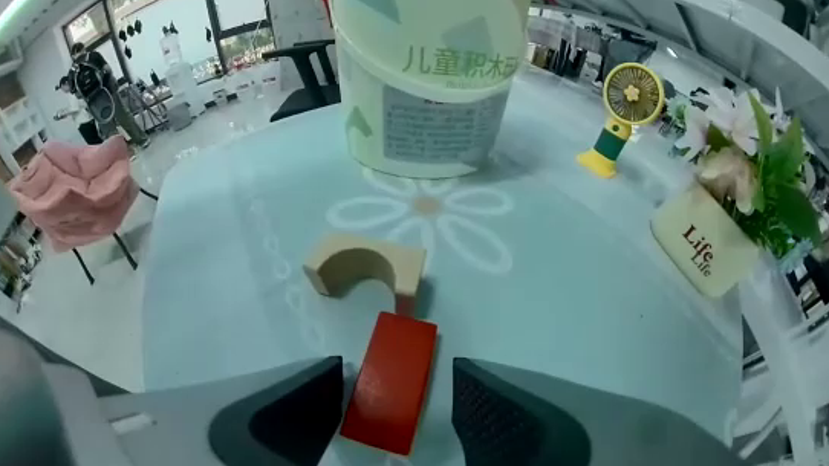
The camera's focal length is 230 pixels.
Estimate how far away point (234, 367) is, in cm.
10.4
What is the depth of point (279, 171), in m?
0.219
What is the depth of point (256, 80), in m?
2.446
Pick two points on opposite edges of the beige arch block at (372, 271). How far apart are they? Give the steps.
Physical size ≈ 5.9 cm
Endpoints: (308, 257), (417, 282)
Size in pixels = √((417 - 308)² + (282 - 257)²) = 112 px
